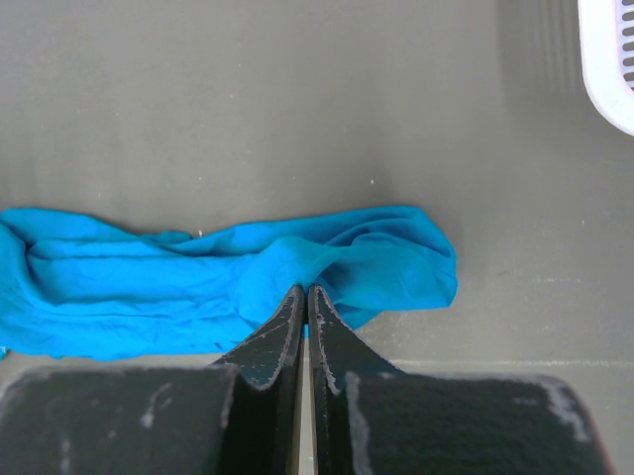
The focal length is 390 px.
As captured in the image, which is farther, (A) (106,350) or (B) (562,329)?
(A) (106,350)

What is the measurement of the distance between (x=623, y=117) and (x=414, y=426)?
29.4 centimetres

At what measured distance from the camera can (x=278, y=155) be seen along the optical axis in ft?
1.12

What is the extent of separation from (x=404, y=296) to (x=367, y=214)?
7.9 centimetres

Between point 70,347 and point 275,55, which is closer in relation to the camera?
point 275,55

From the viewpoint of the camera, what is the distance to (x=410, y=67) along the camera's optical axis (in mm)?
302

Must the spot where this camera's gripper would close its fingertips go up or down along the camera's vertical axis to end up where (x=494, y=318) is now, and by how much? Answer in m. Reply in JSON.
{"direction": "down", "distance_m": 0.038}

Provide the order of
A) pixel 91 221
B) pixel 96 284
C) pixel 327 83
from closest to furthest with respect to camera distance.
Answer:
pixel 327 83, pixel 96 284, pixel 91 221

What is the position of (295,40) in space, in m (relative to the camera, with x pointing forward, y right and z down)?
(0.333, -0.018, -0.173)

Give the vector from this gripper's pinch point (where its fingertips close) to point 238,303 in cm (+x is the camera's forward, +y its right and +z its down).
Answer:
(15.8, -5.8, 2.9)

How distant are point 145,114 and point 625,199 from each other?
417mm

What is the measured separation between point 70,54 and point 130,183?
0.17 m

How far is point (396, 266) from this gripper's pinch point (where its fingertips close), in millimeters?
100

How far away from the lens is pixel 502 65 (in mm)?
280

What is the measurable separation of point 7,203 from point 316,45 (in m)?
0.42

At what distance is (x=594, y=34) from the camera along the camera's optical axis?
255mm

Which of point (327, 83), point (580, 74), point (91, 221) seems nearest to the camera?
point (580, 74)

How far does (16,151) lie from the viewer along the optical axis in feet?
1.50

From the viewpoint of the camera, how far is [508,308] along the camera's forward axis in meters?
0.28

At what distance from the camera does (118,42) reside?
0.40 metres

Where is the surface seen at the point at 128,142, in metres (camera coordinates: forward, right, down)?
(0.400, -0.196, -0.102)

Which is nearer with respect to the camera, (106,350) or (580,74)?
(580,74)

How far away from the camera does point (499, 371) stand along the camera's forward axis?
0.29 m

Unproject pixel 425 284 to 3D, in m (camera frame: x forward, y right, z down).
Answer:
(0.238, 0.067, 0.027)

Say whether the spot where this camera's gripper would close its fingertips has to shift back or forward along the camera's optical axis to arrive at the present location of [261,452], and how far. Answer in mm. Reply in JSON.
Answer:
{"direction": "back", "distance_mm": 103}

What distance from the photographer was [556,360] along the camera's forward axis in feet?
0.90

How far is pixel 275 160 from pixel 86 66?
0.26 m
